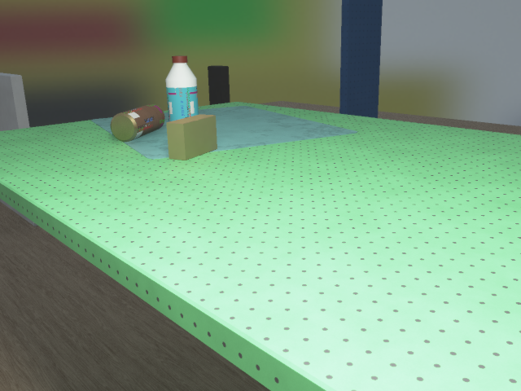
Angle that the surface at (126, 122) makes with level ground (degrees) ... 89°
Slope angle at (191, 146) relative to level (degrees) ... 90°
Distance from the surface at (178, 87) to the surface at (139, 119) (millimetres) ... 114 mm
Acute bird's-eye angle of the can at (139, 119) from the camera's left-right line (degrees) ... 77°
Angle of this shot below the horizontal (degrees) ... 17°
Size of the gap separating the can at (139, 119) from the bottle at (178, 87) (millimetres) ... 7 mm
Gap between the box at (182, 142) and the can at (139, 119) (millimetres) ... 136 mm
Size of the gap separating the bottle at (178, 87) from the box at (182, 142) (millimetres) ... 172 mm
